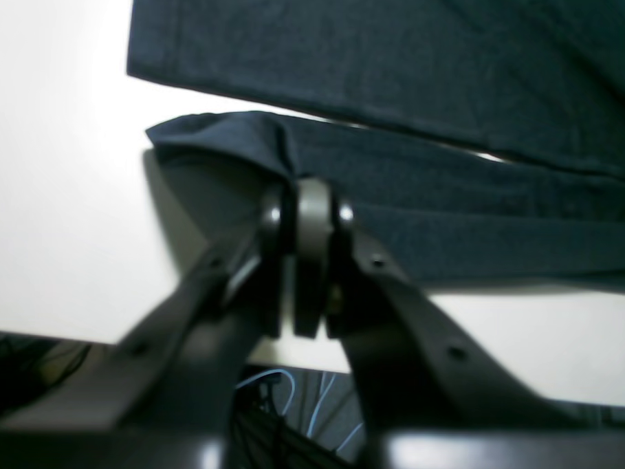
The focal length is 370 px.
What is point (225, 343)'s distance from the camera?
0.083m

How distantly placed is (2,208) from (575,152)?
0.315 meters

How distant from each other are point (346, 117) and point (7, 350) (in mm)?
766

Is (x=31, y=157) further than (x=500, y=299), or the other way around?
(x=500, y=299)

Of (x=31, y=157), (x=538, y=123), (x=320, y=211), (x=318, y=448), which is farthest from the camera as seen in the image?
(x=318, y=448)

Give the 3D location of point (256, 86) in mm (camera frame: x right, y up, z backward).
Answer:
(-27, 71, -180)

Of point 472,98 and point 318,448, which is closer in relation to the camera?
point 472,98

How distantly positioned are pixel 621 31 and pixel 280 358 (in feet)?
1.311

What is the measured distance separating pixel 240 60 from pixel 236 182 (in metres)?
0.070

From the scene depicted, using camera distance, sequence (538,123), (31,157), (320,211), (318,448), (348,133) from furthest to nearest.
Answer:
(318,448)
(538,123)
(348,133)
(31,157)
(320,211)

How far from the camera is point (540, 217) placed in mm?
222

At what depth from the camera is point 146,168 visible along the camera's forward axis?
0.496ft

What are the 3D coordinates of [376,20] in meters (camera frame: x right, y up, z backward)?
(0.037, 0.126, -0.221)

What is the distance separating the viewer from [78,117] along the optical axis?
0.147m

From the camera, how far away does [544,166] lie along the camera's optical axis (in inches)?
9.38

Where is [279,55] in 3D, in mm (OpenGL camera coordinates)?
(-17, 91, -190)

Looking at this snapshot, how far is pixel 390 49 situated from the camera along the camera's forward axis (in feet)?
0.715

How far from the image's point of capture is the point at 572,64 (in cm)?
28.1

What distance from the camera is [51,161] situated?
0.139 m

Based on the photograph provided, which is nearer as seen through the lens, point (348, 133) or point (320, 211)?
point (320, 211)

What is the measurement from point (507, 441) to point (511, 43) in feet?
0.962

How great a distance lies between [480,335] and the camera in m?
0.188

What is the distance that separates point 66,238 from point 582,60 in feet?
1.165
